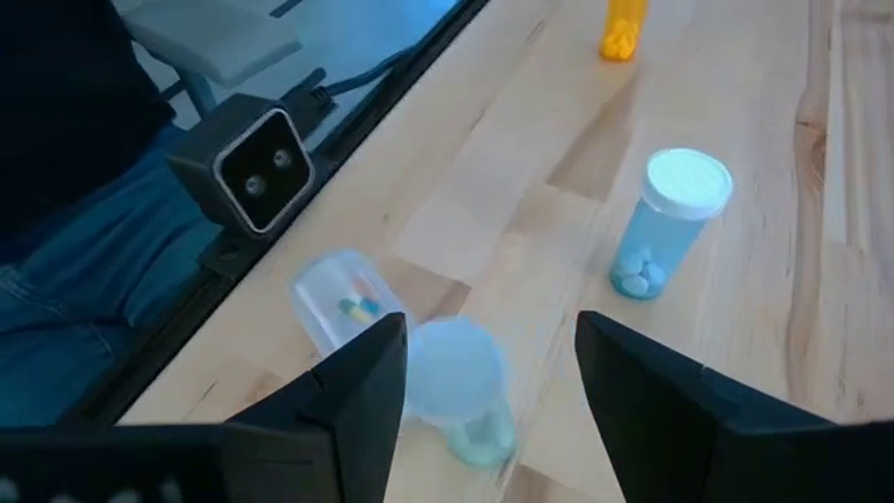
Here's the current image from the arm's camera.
Operator: If the image is revealed gradually from the bottom up, which of the small orange medicine bottle near 619,32 or the white-capped blue bottle near 687,186 appears last?
Robot: the small orange medicine bottle
Operator: Suppose the white-capped blue bottle near 687,186 and the small orange medicine bottle near 619,32 were aligned directly in front of the lens, one behind the other. Which would hide the other, the small orange medicine bottle near 619,32 or the white-capped blue bottle near 687,186?
Robot: the white-capped blue bottle
Operator: Does the white-capped blue bottle near 687,186 fail to be nearer the lens than the small orange medicine bottle near 619,32?
Robot: no
